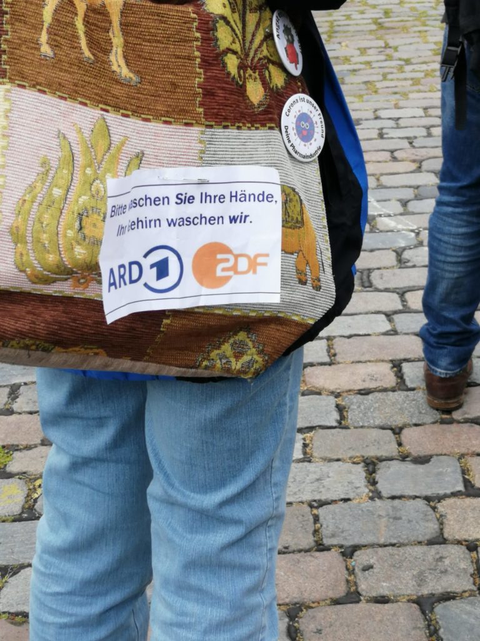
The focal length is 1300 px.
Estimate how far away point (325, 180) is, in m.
1.148
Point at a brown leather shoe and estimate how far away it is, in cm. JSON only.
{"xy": [447, 389], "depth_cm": 218.7}
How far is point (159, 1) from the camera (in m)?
1.051
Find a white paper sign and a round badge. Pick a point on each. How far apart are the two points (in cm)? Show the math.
White paper sign: at (190, 238), depth ≈ 106.7 cm
Round badge: at (302, 128), depth ≈ 109.8 cm
Gap across the image ≈ 13.4 cm
Depth gap = 109.8 − 106.7 = 3.1 cm
Total distance = √(gap across the image² + depth gap²) = √(13.4² + 3.1²) = 13.8 cm
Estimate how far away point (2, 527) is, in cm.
197.9
